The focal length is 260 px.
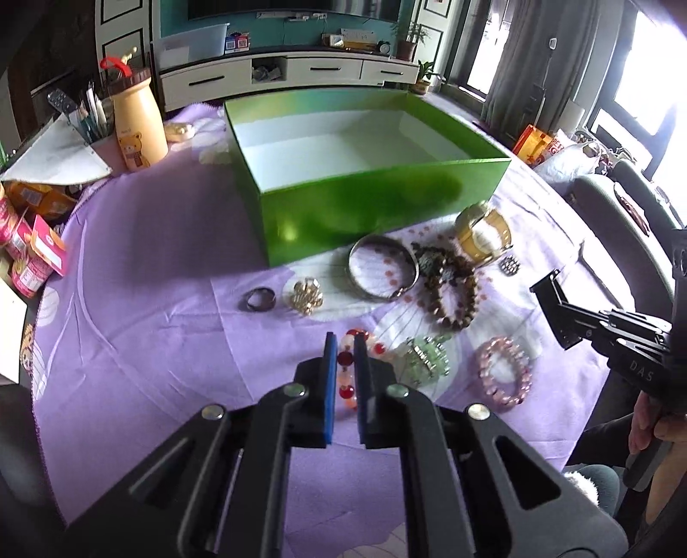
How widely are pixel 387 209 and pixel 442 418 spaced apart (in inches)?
6.63

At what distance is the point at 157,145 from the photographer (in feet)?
0.866

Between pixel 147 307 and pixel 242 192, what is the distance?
0.131m

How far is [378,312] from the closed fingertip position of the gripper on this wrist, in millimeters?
65

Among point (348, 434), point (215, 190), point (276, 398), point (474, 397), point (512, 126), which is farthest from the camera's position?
point (512, 126)

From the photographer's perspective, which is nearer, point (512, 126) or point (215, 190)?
point (215, 190)

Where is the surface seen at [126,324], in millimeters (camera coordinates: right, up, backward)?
(-167, -40, -150)

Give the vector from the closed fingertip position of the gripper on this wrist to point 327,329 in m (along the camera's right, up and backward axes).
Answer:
(-0.011, -0.004, -0.046)

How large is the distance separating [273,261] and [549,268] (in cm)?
30.9

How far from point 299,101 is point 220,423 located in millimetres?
341

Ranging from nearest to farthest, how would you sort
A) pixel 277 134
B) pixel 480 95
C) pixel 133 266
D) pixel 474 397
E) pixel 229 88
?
1. pixel 474 397
2. pixel 133 266
3. pixel 277 134
4. pixel 229 88
5. pixel 480 95

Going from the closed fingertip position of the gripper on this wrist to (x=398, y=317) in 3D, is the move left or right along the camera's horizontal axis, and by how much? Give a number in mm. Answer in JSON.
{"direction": "right", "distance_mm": 41}

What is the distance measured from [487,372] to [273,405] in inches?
6.53

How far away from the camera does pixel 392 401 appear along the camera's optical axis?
73 mm

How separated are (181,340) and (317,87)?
2.057 metres

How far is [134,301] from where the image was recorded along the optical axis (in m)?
0.162

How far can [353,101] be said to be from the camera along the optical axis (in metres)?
0.312

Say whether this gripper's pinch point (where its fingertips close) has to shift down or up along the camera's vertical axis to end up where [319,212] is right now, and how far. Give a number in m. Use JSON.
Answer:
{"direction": "up", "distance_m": 0.075}

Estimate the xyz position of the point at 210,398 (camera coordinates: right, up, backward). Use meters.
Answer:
(-0.083, -0.078, -0.135)

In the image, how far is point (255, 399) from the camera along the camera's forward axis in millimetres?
141

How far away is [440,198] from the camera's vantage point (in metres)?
0.232

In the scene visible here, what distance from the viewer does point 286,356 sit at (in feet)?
0.529

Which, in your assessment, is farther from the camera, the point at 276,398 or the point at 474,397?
the point at 474,397

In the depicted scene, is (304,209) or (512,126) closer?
(304,209)

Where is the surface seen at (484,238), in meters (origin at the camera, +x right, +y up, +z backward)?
(0.154, 0.036, -0.258)

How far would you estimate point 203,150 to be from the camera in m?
0.295

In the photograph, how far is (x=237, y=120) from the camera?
10.33 inches
